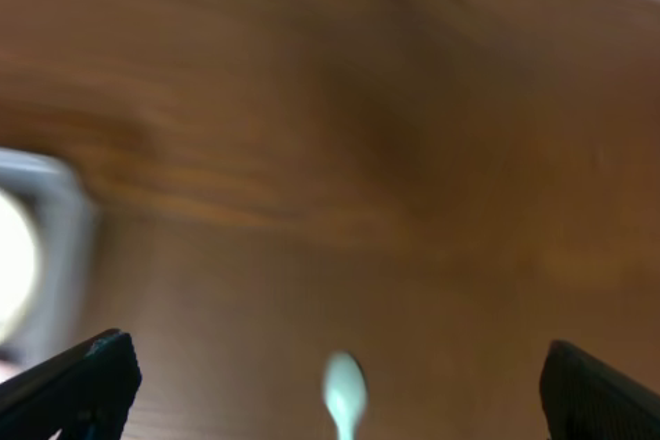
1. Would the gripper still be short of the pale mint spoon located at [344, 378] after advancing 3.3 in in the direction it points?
yes
